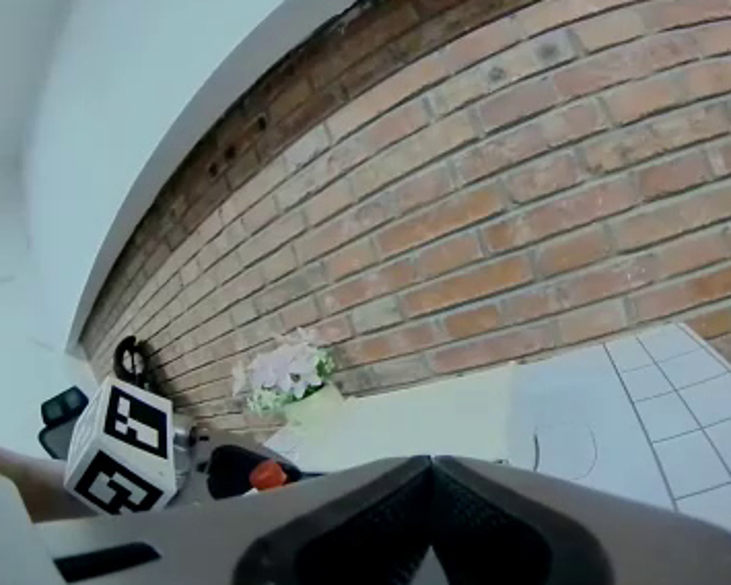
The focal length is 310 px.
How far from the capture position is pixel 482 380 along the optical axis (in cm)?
31.7

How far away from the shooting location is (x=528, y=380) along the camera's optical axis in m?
0.416

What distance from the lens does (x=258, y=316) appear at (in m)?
0.775

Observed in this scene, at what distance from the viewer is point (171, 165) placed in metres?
0.724

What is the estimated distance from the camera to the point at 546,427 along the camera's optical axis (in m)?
0.297

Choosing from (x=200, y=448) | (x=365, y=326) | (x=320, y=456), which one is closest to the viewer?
(x=200, y=448)

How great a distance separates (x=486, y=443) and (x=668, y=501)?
15.2 centimetres

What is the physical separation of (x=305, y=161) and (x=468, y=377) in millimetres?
500

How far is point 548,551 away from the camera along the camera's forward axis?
0.041m

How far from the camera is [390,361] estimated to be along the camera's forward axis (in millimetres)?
606

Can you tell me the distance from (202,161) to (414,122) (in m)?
0.576

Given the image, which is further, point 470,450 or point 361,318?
point 361,318

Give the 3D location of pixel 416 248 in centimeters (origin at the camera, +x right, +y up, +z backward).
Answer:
(8.6, 7.7, -52.4)

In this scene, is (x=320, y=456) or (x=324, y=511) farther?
(x=320, y=456)

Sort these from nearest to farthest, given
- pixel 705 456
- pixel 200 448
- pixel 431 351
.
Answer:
pixel 705 456 < pixel 200 448 < pixel 431 351

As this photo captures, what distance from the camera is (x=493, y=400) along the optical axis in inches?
10.66

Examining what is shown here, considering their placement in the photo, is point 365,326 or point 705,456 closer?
point 705,456

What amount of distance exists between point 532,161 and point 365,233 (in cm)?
30.7

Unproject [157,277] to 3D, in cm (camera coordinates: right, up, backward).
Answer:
(-71.7, 5.7, -101.3)

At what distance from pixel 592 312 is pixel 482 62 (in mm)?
425

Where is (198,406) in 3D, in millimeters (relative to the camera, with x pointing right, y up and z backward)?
(-643, -418, -1106)

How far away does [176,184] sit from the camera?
0.839 metres

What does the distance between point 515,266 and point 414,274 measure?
0.173 metres
